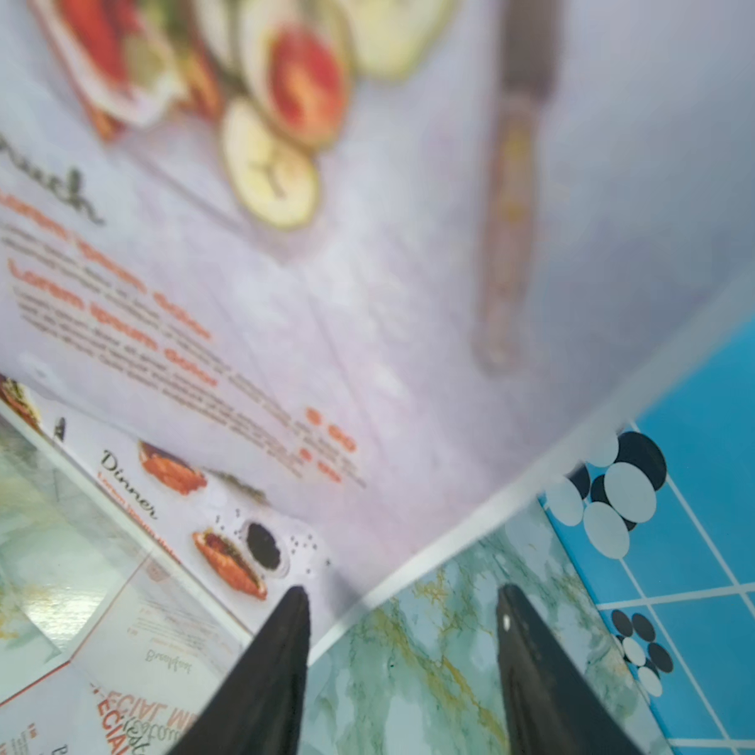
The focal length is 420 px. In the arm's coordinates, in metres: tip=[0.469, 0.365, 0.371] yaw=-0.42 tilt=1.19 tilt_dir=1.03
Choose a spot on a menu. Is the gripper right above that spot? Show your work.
Menu: pixel (337, 250)
Spot straight below the gripper: (395, 609)
Error right in the picture ≈ -0.029 m
Error up in the picture ≈ 0.025 m
Picture right, in the arm's axes = (cos(yaw), sin(yaw)) = (cos(-0.42), sin(-0.42)) = (0.913, -0.408)
Picture up, in the arm's axes = (-sin(yaw), cos(yaw)) = (0.408, 0.913)
Move = error right × picture right + error up × picture up = -0.029 × (0.913, -0.408) + 0.025 × (0.408, 0.913) = (-0.016, 0.035) m
Goal = tip + move = (0.469, 0.365) + (-0.016, 0.035) = (0.453, 0.400) m
Length of the move = √((-0.016)² + 0.035²) = 0.038 m
Lined up (within 0.02 m)? 0.038 ≥ 0.02, so no
